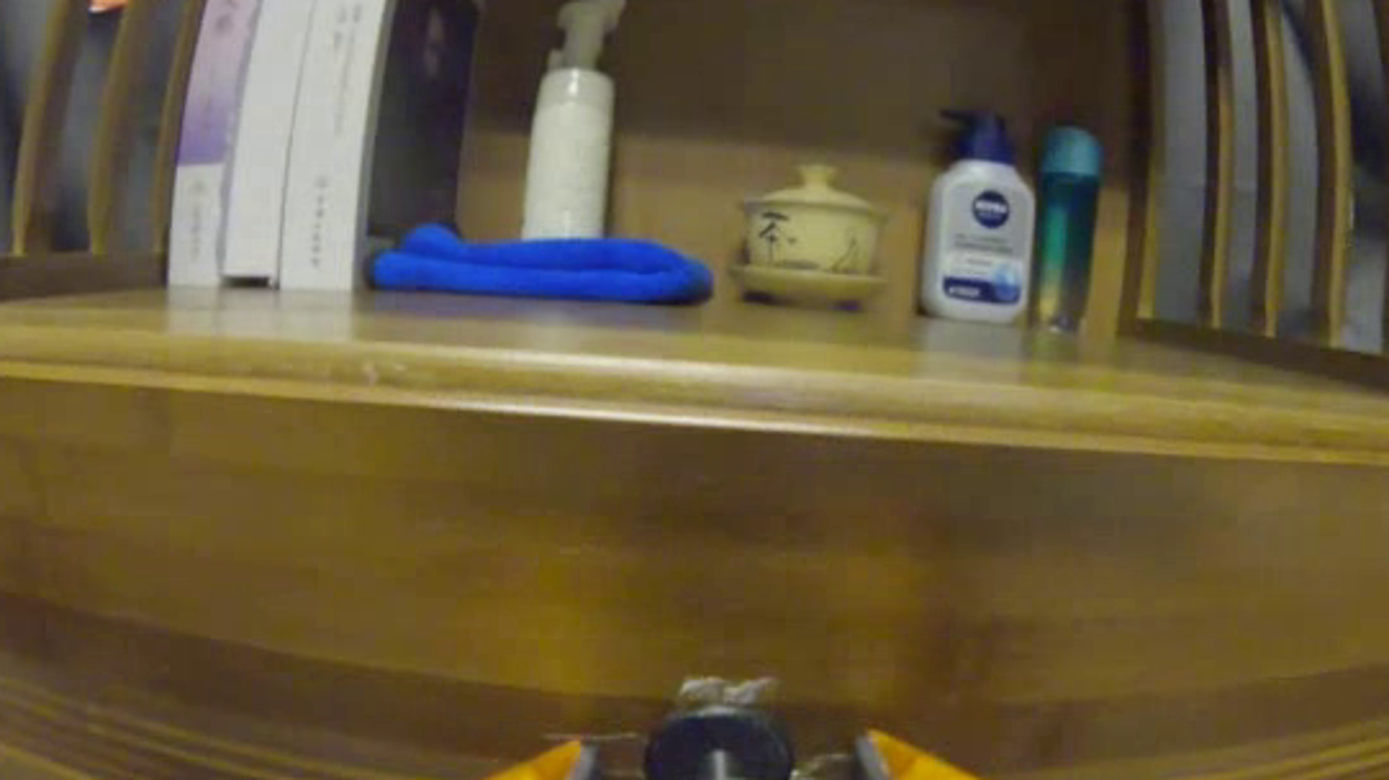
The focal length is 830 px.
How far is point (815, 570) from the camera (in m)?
0.130
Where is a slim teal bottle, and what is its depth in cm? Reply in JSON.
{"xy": [1066, 224], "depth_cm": 45.1}
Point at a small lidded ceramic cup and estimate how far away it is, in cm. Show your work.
Pixel: (812, 232)
Opposite edges: (744, 230), (879, 241)
Apparent size = √((879 - 744)² + (241 - 230)²) = 135 px
True size ≈ 6.8 cm
Distance = focal length × true size / apparent size = 830 × 6.8 / 135 = 41.8 cm
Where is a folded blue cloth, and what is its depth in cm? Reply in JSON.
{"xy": [540, 265], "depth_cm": 32.7}
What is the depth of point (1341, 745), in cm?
15.2
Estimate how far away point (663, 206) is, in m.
0.458
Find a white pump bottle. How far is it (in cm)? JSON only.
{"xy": [571, 127], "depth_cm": 40.0}
